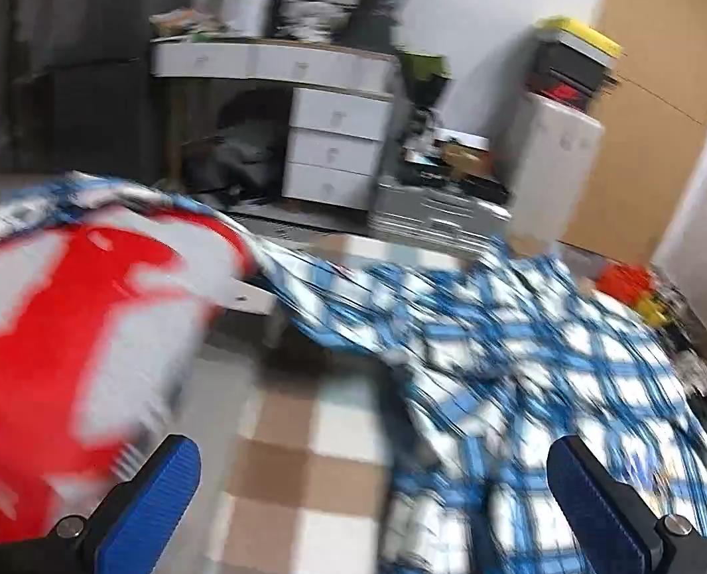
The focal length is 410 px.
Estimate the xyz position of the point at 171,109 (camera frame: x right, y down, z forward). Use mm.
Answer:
(-711, -704, 1392)

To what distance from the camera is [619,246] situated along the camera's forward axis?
76.76 inches

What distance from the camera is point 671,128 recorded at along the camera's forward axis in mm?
1512

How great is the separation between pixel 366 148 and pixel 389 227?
30.7cm

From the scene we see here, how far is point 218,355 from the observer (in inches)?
15.10

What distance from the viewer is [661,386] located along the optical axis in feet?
1.618

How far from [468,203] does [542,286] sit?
27.15 inches

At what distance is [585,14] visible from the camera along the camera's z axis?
1302 millimetres

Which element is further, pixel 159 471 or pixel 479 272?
pixel 479 272

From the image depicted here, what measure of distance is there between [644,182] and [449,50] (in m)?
1.213

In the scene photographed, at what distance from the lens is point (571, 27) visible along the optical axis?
1105 millimetres

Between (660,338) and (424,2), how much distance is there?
167.8cm

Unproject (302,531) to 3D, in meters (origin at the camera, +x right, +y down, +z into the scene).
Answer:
(-0.042, 0.188, 0.277)

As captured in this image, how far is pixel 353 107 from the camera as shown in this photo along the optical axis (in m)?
1.320

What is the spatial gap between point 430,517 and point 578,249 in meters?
2.096

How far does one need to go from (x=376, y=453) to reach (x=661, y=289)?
1.940m

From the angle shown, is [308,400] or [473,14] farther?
[473,14]

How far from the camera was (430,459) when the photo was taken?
1.119 feet

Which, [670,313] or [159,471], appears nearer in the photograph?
[159,471]

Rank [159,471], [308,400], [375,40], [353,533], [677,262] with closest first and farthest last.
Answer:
[159,471] → [353,533] → [308,400] → [375,40] → [677,262]

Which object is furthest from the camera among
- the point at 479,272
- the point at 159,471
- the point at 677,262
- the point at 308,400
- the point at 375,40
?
the point at 677,262

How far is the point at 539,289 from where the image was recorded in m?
0.616

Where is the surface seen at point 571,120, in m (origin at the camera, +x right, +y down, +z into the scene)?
(0.763, -0.610, 1.230)
